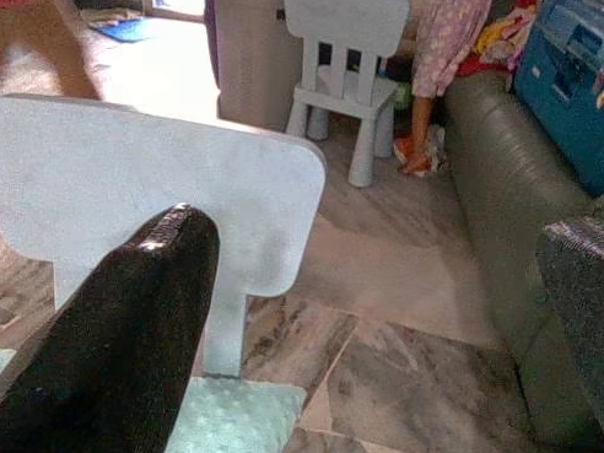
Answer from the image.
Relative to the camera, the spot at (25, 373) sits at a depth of 6 cm.
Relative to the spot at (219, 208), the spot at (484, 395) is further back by 49 cm.
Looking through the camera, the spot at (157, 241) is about 8 cm away.
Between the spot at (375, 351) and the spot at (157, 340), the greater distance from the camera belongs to the spot at (375, 351).
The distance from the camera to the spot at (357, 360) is 108 cm.
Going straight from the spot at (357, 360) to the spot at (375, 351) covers 5 cm.
